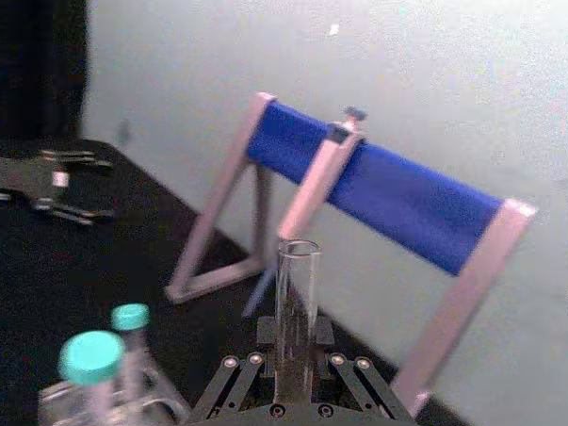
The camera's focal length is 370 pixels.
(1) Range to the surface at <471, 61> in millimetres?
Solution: 375
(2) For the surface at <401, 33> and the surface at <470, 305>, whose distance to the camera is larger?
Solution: surface at <401, 33>
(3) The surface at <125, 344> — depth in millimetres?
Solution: 271
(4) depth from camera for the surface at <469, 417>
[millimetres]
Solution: 431
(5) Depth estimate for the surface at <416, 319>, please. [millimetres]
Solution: 462
